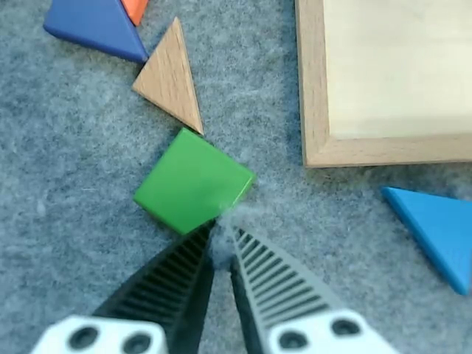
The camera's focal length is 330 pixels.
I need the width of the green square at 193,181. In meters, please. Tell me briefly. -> Measured across, the green square at 193,181 comes to 0.033 meters.
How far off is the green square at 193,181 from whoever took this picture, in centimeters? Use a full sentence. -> The green square at 193,181 has a depth from the camera of 12.9 centimeters.
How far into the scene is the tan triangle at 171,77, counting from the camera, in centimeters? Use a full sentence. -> From the lens, the tan triangle at 171,77 is about 13.4 centimeters away.
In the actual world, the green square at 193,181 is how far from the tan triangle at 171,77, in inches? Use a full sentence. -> The Euclidean distance from the green square at 193,181 to the tan triangle at 171,77 measures 1.7 inches.
